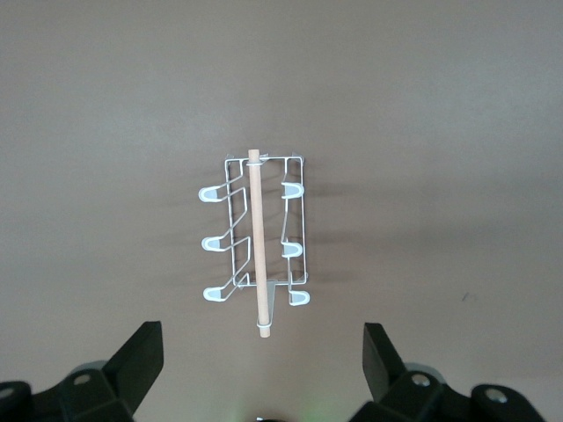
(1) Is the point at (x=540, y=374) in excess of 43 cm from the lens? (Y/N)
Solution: Y.
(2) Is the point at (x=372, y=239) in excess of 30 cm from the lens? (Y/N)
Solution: Y.
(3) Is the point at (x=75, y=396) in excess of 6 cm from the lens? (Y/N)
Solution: Y.
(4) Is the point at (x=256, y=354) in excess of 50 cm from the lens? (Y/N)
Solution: Y.
